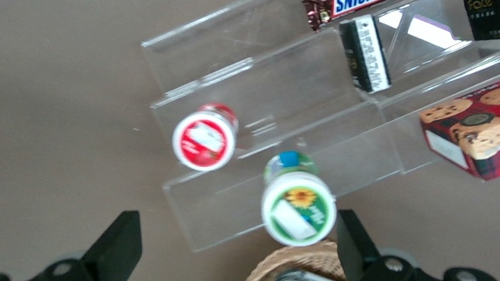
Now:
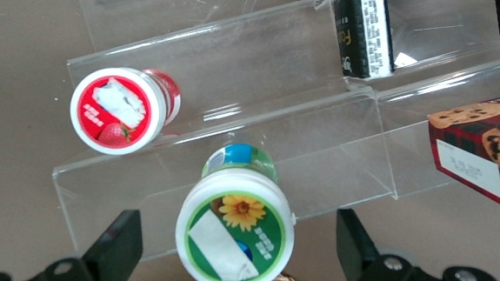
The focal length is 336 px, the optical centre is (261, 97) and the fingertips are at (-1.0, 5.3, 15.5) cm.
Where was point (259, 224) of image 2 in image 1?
[313, 203]
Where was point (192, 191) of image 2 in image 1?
[268, 189]
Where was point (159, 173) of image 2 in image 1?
[235, 177]
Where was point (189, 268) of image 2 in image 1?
[274, 234]
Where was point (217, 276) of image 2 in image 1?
[292, 237]
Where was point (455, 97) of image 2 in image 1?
[441, 93]
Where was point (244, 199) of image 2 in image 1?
[301, 190]
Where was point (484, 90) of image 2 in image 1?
[464, 84]
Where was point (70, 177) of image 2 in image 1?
[177, 188]
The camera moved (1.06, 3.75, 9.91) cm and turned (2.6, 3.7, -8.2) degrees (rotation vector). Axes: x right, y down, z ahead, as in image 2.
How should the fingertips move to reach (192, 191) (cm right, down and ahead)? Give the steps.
Match in image 1: (268, 189)
Lens distortion: small
With the camera's turn undone = (268, 189) rotated by (-2.6, -3.7, 8.2) degrees = (232, 204)
Parallax in x = 232 − 192 = 40 px
Pixels from centre = 232 − 261 = -29 px
Depth = (focal length × move right − pixels from centre × move ahead) / parallax = (336 × 1.06 − (-29) × 9.91) / 40 = (356.16 − (-287.39)) / 40 = 643.55 / 40 = 16.1 cm
Right of the camera = (x − centre x) × depth / focal length = (192 − 261) × 16.1 / 336 = -3.3 cm
Down from the camera = (y − centre y) × depth / focal length = (191 − 97) × 16.1 / 336 = 4.5 cm
From the fingertips = (right, down, depth) − fingertips = (-3.3, 4.5, 16.1) − (-1.0, 5.3, 15.5) = (-2.3, -0.8, 0.6) cm
Would closing now pinch that exact spot? maybe
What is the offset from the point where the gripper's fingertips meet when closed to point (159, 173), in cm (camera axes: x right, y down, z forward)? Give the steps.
Match in image 1: (235, 177)
Lens distortion: small
With the camera's turn undone = (235, 177) rotated by (-2.6, -3.7, 8.2) degrees = (200, 188)
Parallax in x = 200 − 159 = 41 px
Pixels from centre = 200 − 261 = -61 px
Depth = (focal length × move right − pixels from centre × move ahead) / parallax = (336 × 1.06 − (-61) × 9.91) / 41 = (356.16 − (-604.51)) / 41 = 960.67 / 41 = 23.4 cm
Right of the camera = (x − centre x) × depth / focal length = (159 − 261) × 23.4 / 336 = -7.1 cm
Down from the camera = (y − centre y) × depth / focal length = (173 − 97) × 23.4 / 336 = 5.3 cm
From the fingertips = (right, down, depth) − fingertips = (-7.1, 5.3, 23.4) − (-1.0, 5.3, 15.5) = (-6.1, 0.0, 7.9) cm
Would closing now pinch that exact spot? no
